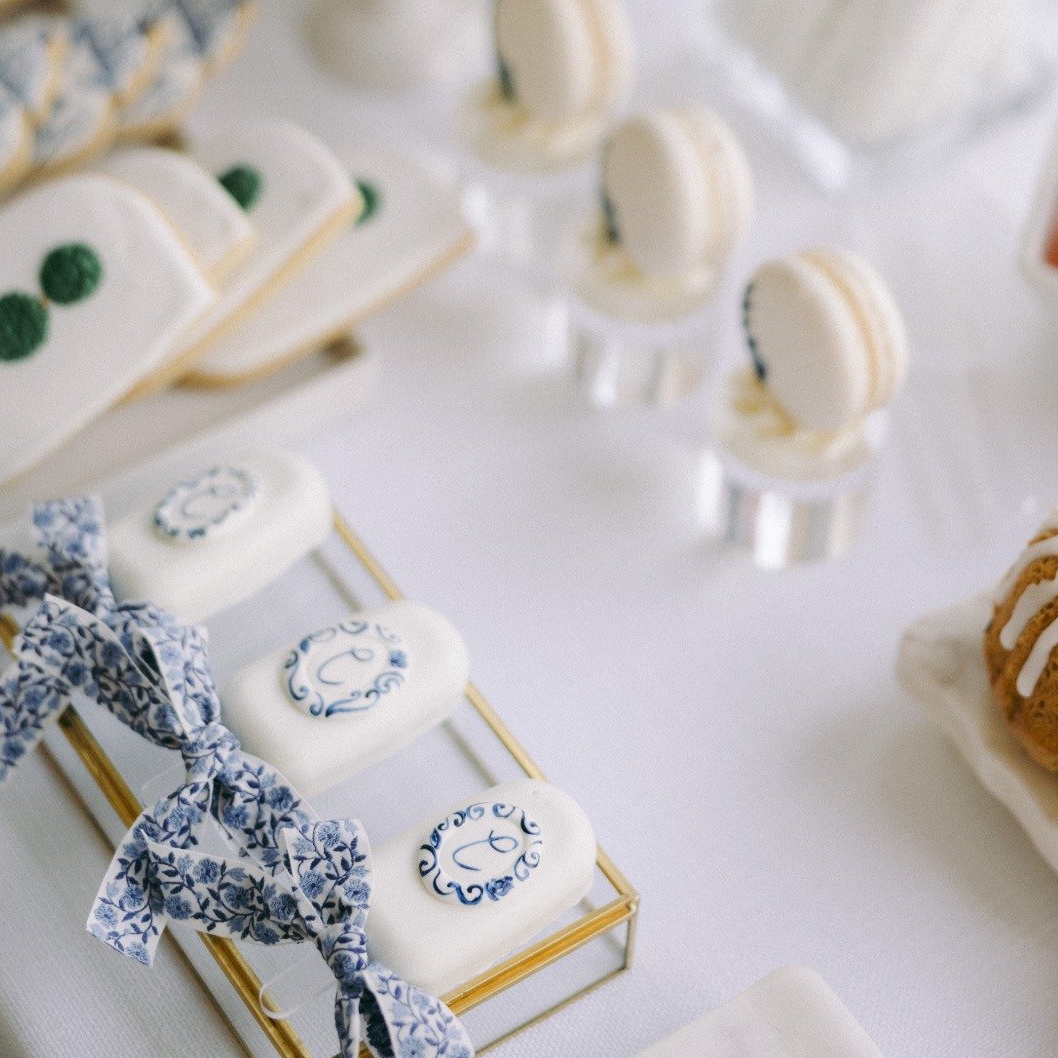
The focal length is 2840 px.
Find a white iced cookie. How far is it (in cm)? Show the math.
Pixel: (349, 270)
Opposite edges: (205, 385), (450, 187)
Size in the image = √((450 - 205)² + (385 - 187)²) = 315 px
Physical size ≈ 8.0 cm
Depth = focal length × physical size / size in the image = 2840 × 8.0 / 315 = 72.1 cm
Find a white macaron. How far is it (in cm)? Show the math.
Pixel: (675, 191)
Opposite edges: (669, 106), (682, 277)
Size in the image = √((682 - 669)² + (277 - 106)²) = 171 px
Physical size ≈ 4.2 cm
Depth = focal length × physical size / size in the image = 2840 × 4.2 / 171 = 69.8 cm
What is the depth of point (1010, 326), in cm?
74.1
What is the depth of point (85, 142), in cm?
74.0
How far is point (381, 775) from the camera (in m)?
0.625
